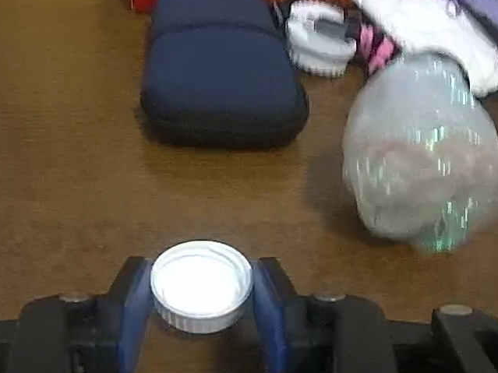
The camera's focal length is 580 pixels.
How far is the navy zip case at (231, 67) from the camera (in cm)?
27.1
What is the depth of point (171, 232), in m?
0.209
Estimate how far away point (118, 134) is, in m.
0.263
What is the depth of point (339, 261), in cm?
20.0
